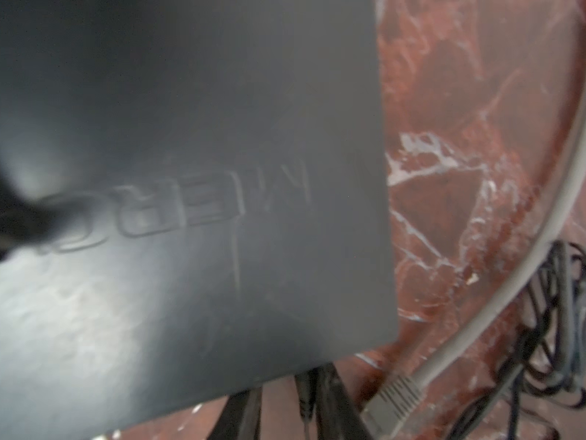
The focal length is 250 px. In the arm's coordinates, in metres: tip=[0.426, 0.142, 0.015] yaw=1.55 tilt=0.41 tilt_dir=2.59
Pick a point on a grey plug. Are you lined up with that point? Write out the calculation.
Grey plug: pixel (396, 396)
Spot straight below the gripper: (279, 353)
Gap right in the image ≈ 0.048 m
Gap up in the image ≈ -0.019 m
Image right, in the arm's axes = (cos(yaw), sin(yaw)) = (cos(1.55), sin(1.55)) = (0.021, 1.000)
Image up, in the arm's axes = (-sin(yaw), cos(yaw)) = (-1.000, 0.021)
Move = gap right * image right + gap up * image up = 0.048 * (0.021, 1.000) + (-0.019) * (-1.000, 0.021) = (0.020, 0.048) m
Target = tip + move = (0.426, 0.142) + (0.020, 0.048) = (0.446, 0.190) m
Length of the move = sqrt(0.020^2 + 0.048^2) = 0.052 m
Lined up (within 0.02 m)? 0.052 >= 0.02, so no
